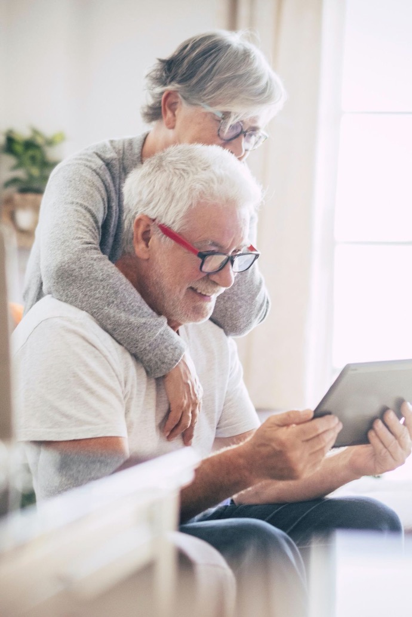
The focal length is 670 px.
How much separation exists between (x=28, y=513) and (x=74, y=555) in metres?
0.08

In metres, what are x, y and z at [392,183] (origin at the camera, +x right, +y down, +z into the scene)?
(0.94, -0.63, 3.35)

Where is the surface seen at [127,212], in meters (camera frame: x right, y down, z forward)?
(-0.16, -0.19, 1.33)

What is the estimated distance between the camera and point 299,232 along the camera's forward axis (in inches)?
123

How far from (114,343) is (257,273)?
46 centimetres

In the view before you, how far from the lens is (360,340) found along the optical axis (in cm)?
338

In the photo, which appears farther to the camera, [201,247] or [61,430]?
[201,247]

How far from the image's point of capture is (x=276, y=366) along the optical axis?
312 cm

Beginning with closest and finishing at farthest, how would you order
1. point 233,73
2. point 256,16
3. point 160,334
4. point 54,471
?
point 54,471
point 160,334
point 233,73
point 256,16

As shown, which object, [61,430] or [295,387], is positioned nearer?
[61,430]

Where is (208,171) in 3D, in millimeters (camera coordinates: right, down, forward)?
(4, -267, 1291)

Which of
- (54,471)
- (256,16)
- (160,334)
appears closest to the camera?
(54,471)

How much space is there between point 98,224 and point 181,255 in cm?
26

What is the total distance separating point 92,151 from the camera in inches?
61.3

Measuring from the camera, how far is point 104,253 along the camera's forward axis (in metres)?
1.50

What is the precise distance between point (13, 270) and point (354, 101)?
3002 mm

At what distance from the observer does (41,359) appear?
1.08m

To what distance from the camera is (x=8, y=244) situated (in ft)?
2.03

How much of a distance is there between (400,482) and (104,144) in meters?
1.96

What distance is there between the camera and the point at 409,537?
112 centimetres

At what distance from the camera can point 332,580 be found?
848 mm

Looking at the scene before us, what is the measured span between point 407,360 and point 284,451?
28 centimetres

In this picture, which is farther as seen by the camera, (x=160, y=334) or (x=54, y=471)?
(x=160, y=334)
